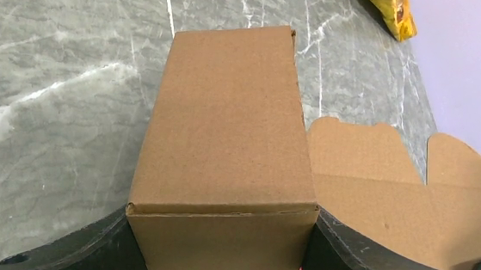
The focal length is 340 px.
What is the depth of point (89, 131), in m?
0.20
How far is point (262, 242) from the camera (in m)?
0.12
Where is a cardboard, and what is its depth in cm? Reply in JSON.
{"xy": [469, 223], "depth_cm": 22.0}
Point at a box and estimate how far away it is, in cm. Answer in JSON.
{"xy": [222, 211], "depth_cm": 10.4}
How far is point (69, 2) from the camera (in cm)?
21.1
